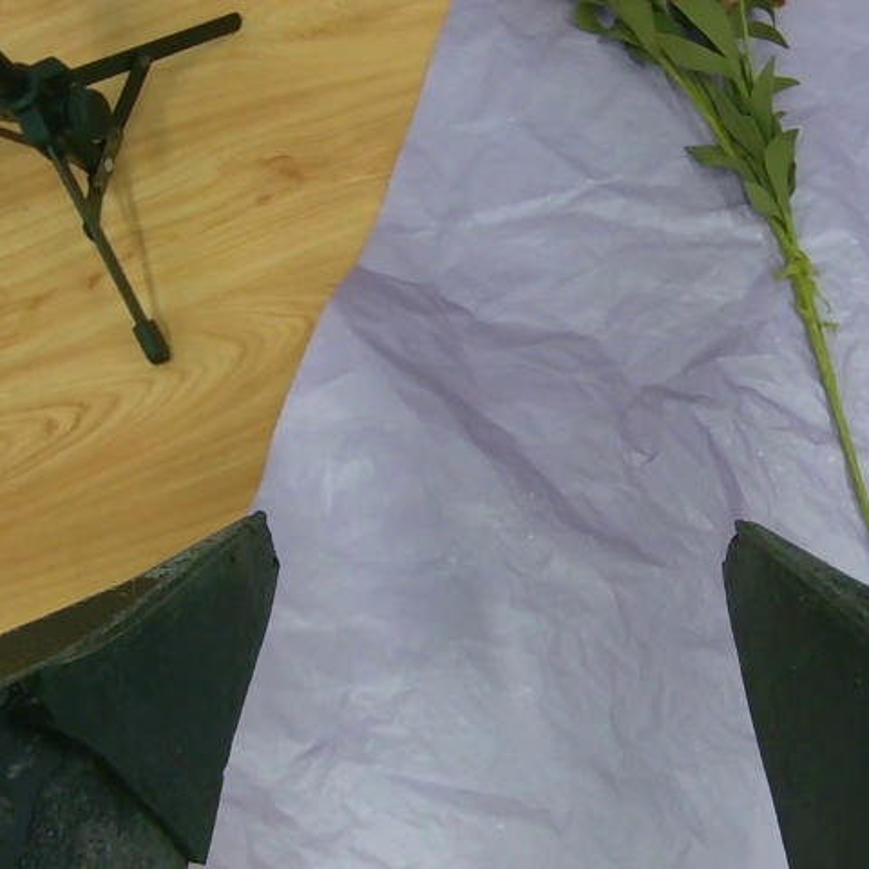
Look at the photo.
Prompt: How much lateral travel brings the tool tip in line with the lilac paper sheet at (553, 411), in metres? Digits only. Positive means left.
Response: -0.022

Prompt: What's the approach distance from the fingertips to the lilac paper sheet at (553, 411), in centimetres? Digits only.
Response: 15.1

